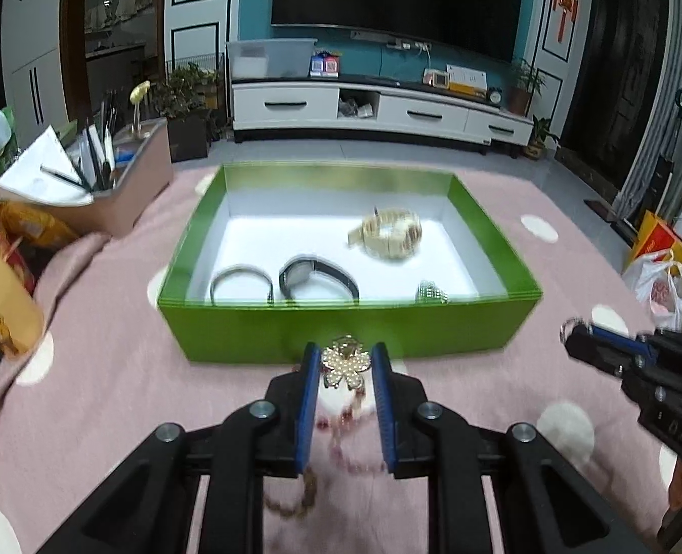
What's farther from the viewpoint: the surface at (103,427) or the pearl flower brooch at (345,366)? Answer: The surface at (103,427) lies farther out.
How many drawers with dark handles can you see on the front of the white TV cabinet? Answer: There are three drawers with dark handles on the cabinet.
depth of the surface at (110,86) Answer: The depth is 1976 mm.
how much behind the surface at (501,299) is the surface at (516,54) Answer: 1412 mm, approximately.
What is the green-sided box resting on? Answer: The green-sided box is resting on a pink cloth with white dots.
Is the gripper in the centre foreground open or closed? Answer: Partly closed, around a flower-shaped piece
